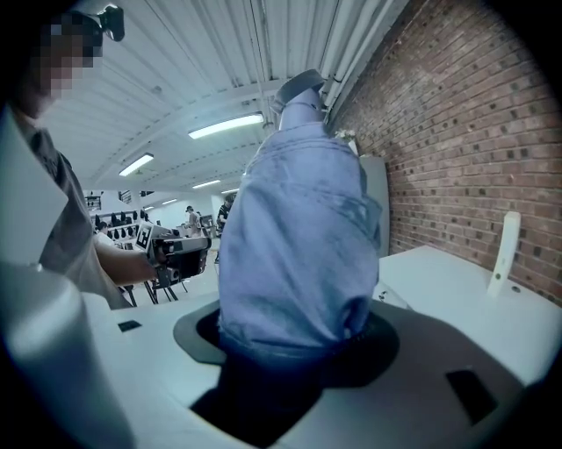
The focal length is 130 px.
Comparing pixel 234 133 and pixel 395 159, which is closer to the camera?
pixel 395 159

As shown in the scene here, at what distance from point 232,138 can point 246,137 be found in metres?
0.343

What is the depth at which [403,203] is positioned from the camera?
92.0 cm

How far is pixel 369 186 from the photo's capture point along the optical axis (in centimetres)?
101.6

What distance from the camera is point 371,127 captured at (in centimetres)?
107.4

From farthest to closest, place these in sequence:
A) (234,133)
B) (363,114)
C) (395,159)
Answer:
(234,133)
(363,114)
(395,159)

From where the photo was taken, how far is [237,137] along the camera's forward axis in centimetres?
273.1

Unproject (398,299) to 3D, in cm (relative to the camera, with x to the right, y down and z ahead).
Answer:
(57.6, 37.3, 48.7)

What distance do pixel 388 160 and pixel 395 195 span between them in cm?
33.4

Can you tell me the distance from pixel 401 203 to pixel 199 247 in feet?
4.700

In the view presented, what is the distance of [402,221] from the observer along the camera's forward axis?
0.963m

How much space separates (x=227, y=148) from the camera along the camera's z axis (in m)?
3.211

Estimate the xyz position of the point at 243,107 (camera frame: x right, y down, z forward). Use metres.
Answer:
(-0.670, -2.002, 1.762)

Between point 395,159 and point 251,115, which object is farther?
point 251,115

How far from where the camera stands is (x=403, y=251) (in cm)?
97.1

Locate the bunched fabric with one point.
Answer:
[298,237]

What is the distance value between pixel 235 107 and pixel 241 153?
205.0 centimetres

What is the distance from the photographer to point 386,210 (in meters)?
1.055
